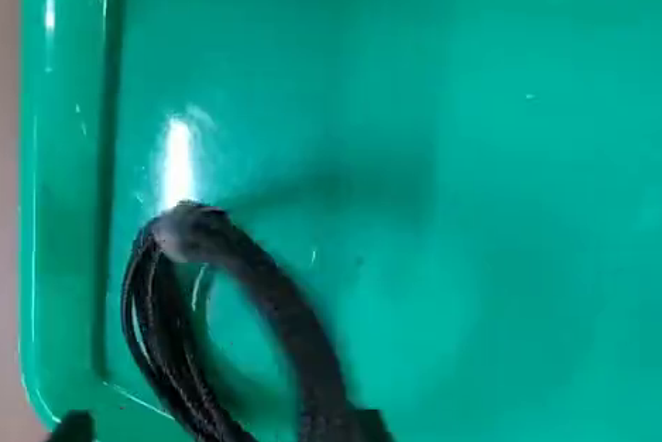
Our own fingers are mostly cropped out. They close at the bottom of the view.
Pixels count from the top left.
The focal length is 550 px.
Find the gripper displacement, left-right and up-down in the camera view, that aligns it with the green tray @ x=435, y=91. (Unit: millimetres)
Answer:
right 70 / up 99
Robot self-check: advance 30mm in gripper direction; still short of the green tray @ x=435, y=91? Write 1 for yes and 0 for no.
Answer:
1
